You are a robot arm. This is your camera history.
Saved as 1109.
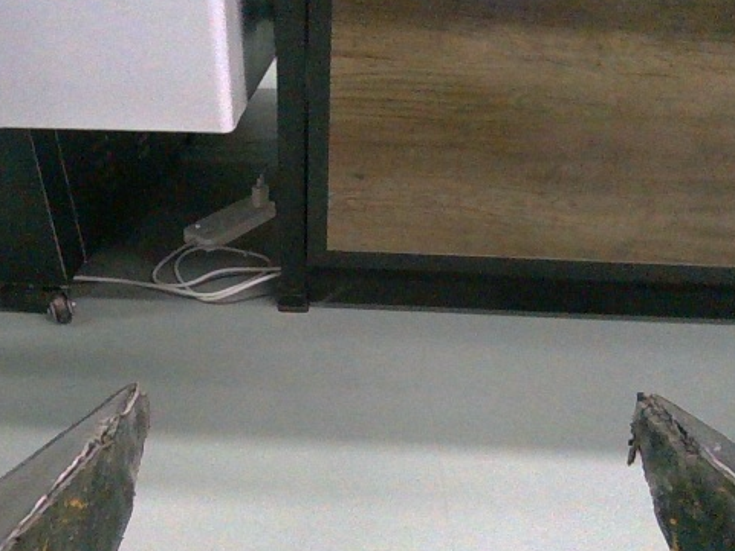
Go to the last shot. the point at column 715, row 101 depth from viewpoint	33 inches
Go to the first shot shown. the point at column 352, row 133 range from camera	34 inches
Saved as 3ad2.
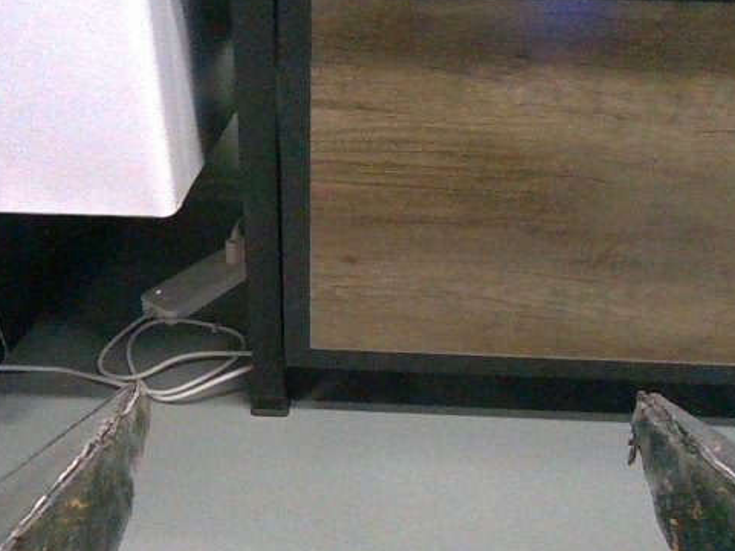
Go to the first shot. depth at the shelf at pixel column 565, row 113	33 inches
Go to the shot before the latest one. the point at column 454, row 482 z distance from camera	30 inches
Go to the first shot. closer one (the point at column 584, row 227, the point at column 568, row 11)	the point at column 568, row 11
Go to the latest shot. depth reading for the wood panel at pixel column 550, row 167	24 inches
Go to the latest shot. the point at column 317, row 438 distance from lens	31 inches
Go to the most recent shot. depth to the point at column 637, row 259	26 inches
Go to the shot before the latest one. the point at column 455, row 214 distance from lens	36 inches
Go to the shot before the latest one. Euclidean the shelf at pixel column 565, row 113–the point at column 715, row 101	8 inches
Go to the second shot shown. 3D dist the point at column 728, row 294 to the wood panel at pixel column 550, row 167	11 inches
